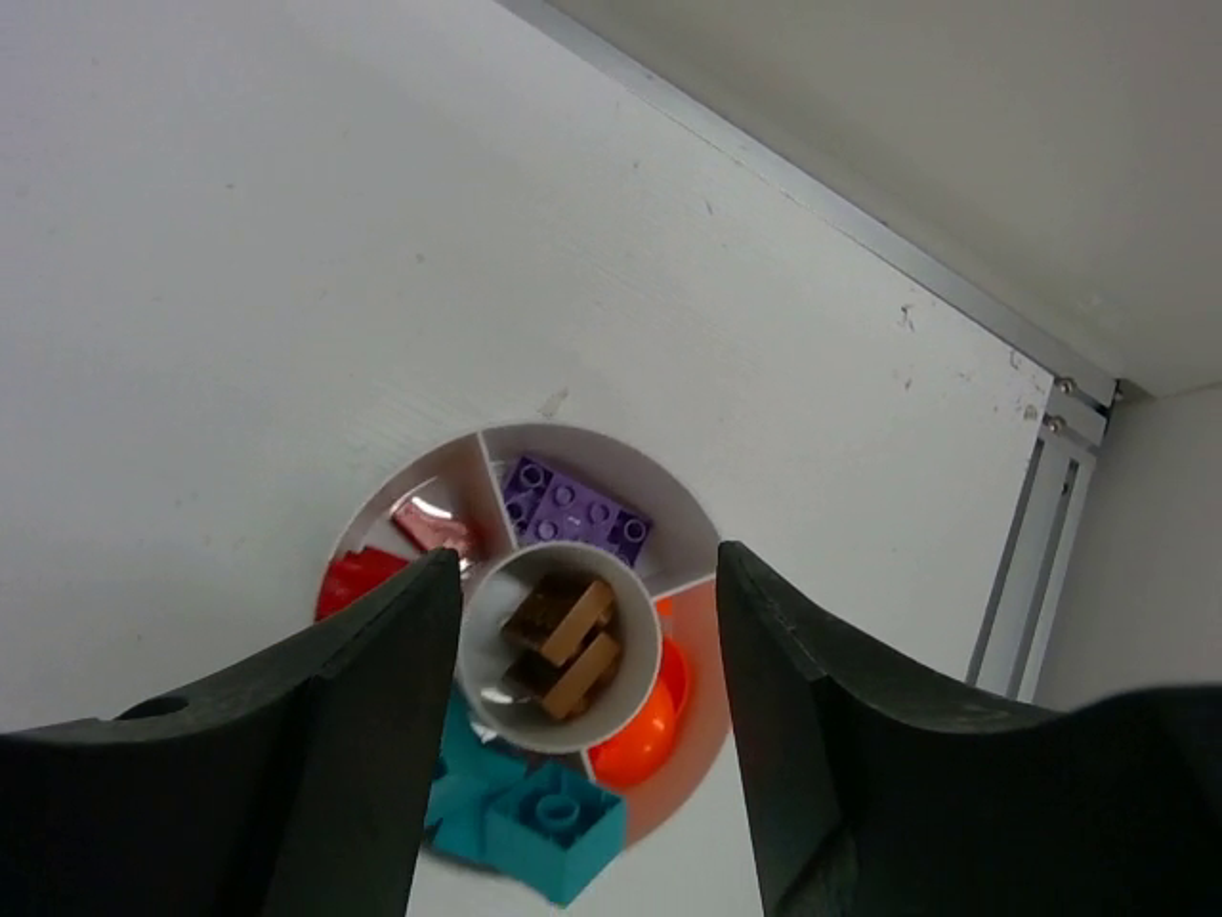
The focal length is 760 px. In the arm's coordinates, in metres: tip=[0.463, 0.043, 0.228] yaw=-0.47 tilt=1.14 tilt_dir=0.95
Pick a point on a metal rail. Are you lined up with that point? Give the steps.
Metal rail: pixel (1022, 545)
Spot straight below the gripper: (502, 596)
Offset right in the picture ≈ 0.328 m
Offset up in the picture ≈ 0.040 m
Picture right, in the arm's axes = (cos(yaw), sin(yaw)) = (cos(-0.47), sin(-0.47)) = (0.892, -0.453)
Picture up, in the arm's axes = (-sin(yaw), cos(yaw)) = (0.453, 0.892)
Move = offset right × picture right + offset up × picture up = 0.328 × (0.892, -0.453) + 0.040 × (0.453, 0.892) = (0.311, -0.113) m
Target = tip + move = (0.463, 0.043) + (0.311, -0.113) = (0.774, -0.070) m
Distance to move = √(0.311² + (-0.113)²) = 0.331 m
Lined up (within 0.02 m)? 0.331 ≥ 0.02, so no
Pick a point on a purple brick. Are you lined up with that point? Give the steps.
Purple brick: pixel (569, 512)
Spot straight below the gripper: (502, 596)
Offset right in the picture ≈ 0.029 m
Offset up in the picture ≈ 0.033 m
Picture right, in the arm's axes = (cos(yaw), sin(yaw)) = (cos(-0.47), sin(-0.47)) = (0.892, -0.453)
Picture up, in the arm's axes = (-sin(yaw), cos(yaw)) = (0.453, 0.892)
Move = offset right × picture right + offset up × picture up = 0.029 × (0.892, -0.453) + 0.033 × (0.453, 0.892) = (0.041, 0.016) m
Target = tip + move = (0.463, 0.043) + (0.041, 0.016) = (0.504, 0.059) m
Distance to move = √(0.041² + 0.016²) = 0.044 m
Lined up (within 0.02 m)? 0.044 ≥ 0.02, so no
